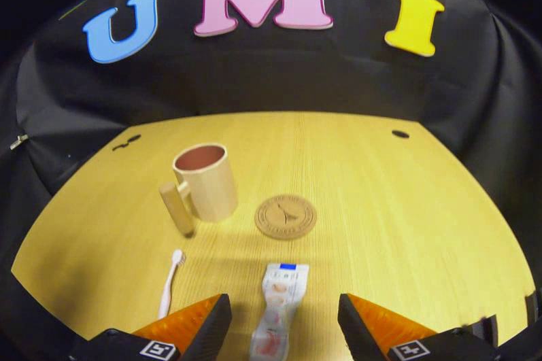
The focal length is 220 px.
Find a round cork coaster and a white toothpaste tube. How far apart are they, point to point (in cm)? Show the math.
Round cork coaster: pixel (287, 212), depth ≈ 32.8 cm
White toothpaste tube: pixel (284, 281), depth ≈ 22.7 cm
Difference across the image ≈ 8.3 cm
Depth difference = 32.8 - 22.7 = 10.1 cm
Distance = √(difference across the image² + depth difference²) = √(8.3² + 10.1²) = 13.1 cm
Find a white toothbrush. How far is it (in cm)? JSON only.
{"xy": [178, 258], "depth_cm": 26.3}
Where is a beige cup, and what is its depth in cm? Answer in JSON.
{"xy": [209, 188], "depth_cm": 28.6}
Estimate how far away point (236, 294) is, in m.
0.23
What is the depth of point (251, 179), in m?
0.40
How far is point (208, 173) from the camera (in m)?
0.27
